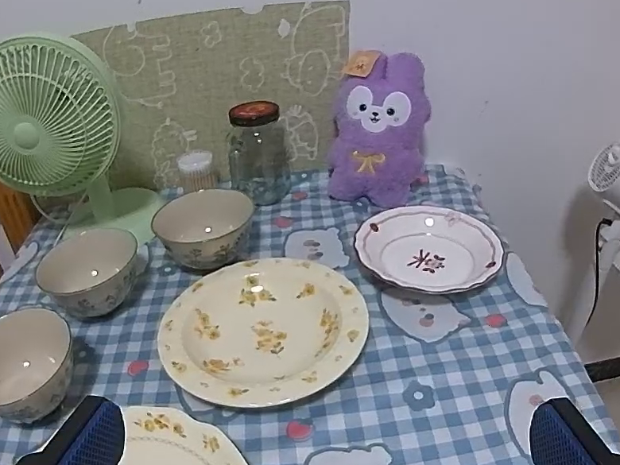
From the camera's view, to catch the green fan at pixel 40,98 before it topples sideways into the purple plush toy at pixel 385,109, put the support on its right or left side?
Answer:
right
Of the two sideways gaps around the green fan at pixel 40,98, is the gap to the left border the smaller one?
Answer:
yes
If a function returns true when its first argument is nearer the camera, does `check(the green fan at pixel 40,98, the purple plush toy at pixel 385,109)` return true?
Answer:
yes
